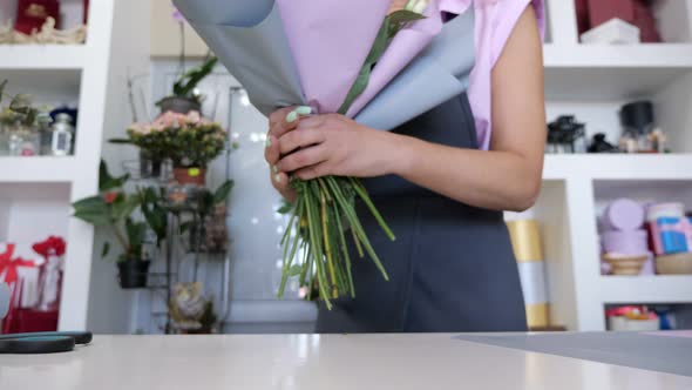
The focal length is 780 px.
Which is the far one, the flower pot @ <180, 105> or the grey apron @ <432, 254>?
The flower pot.

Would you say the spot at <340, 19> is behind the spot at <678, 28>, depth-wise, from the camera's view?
No.

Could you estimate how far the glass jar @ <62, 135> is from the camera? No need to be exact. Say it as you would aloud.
Two hundred nineteen centimetres.

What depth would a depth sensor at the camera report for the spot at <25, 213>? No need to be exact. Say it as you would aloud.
Two hundred thirty-eight centimetres.

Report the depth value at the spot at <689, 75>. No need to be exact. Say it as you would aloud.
Two hundred thirty-two centimetres.

